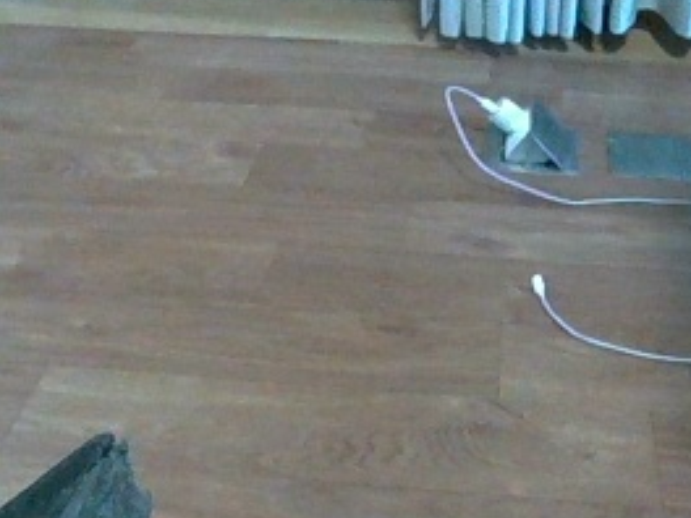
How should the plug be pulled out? Grip the plug body, not the cord
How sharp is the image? Slightly blurry and grainy
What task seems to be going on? No clear task is visible, though something appears to be plugged in at the floor outlet.
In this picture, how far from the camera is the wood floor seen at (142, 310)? 1055 millimetres.
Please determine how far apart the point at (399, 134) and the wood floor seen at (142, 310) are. 458 millimetres.
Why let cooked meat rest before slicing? Resting helps the meat keep more of its juices when it is cut.
